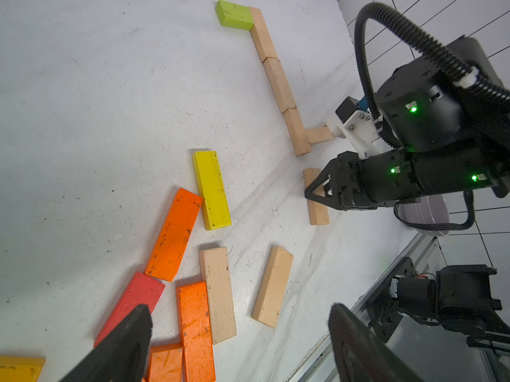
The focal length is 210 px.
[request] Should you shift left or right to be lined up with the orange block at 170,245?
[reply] left
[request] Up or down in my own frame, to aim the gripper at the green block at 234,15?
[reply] up
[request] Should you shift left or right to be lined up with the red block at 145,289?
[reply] left
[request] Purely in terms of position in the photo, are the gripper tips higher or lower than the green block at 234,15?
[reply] lower
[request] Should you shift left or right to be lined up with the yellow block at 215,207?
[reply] left
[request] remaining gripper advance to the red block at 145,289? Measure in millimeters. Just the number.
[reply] 75
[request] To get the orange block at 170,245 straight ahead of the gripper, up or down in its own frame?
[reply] down
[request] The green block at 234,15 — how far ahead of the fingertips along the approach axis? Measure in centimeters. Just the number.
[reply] 36
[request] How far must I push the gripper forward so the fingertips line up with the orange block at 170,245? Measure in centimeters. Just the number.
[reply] 11
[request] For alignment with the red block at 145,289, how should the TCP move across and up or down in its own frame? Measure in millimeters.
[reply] left: 83, down: 76
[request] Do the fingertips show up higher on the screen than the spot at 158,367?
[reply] yes
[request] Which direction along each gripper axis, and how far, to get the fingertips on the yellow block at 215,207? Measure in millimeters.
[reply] left: 23, down: 41, forward: 154
